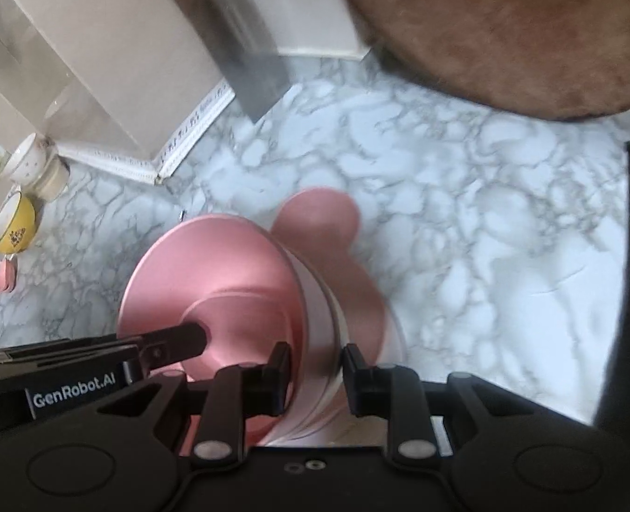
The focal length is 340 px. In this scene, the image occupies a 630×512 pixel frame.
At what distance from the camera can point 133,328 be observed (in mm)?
155

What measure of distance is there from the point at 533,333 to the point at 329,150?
29.5 cm

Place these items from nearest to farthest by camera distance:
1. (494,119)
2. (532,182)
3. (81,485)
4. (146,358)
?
1. (81,485)
2. (146,358)
3. (532,182)
4. (494,119)

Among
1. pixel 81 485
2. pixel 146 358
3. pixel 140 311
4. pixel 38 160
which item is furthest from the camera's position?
pixel 38 160

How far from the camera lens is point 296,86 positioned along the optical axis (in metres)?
0.476

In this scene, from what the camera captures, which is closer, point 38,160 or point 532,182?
point 532,182

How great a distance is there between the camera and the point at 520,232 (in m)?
0.292

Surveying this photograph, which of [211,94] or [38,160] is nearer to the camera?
[211,94]

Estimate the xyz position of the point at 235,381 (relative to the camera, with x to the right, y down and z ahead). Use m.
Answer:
(-0.021, 0.033, 0.086)

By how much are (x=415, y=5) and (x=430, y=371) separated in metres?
0.356

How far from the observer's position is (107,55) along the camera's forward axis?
10.25 inches

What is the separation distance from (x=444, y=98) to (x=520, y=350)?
319mm

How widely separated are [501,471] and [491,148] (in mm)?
376

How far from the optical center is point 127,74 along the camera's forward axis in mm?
291

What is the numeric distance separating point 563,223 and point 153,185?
18.08 inches

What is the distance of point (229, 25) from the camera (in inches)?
13.77

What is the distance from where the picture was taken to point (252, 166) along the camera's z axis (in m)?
0.421

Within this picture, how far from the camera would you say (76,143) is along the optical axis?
18.76 inches

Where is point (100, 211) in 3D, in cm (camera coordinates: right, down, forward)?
(-35.0, -7.5, 48.4)

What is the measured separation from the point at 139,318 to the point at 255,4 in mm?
413

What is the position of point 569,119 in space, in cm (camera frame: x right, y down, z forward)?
(32.6, -18.0, 33.1)

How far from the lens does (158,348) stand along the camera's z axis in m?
0.131
